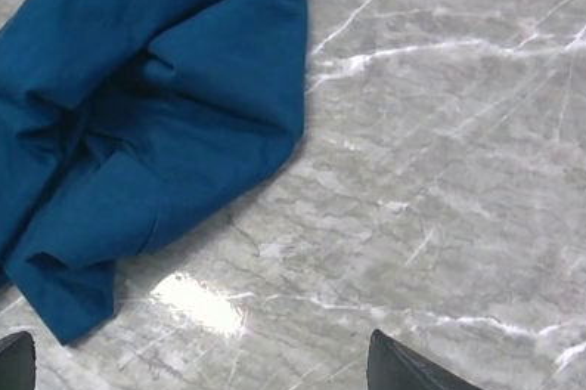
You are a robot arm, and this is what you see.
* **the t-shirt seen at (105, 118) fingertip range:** 10.5 inches
